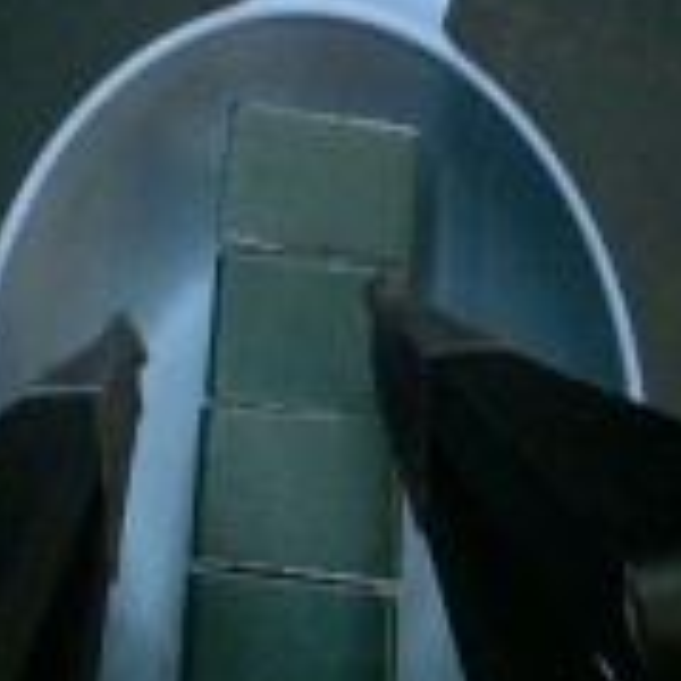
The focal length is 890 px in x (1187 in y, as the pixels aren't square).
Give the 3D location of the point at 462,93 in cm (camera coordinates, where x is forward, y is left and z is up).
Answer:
(18.2, -2.5, 3.8)

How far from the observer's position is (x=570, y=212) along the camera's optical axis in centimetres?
17.3

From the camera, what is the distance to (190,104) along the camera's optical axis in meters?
0.185

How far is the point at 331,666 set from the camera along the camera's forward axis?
0.518ft

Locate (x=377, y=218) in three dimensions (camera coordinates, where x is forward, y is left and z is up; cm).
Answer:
(17.4, -0.7, 1.8)

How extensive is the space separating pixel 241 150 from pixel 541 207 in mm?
60

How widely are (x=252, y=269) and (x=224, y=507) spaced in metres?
0.034

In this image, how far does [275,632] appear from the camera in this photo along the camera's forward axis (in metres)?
0.158

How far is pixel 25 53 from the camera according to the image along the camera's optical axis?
237mm

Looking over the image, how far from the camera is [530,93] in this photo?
24.5 centimetres

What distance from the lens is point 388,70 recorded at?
7.34 inches

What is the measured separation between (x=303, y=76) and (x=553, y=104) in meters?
0.086

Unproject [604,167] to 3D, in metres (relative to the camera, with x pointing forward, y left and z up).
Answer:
(0.242, -0.069, 0.035)

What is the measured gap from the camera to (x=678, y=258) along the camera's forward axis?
9.39 inches

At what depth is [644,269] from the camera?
0.779 ft

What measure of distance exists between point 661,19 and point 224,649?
0.180 meters
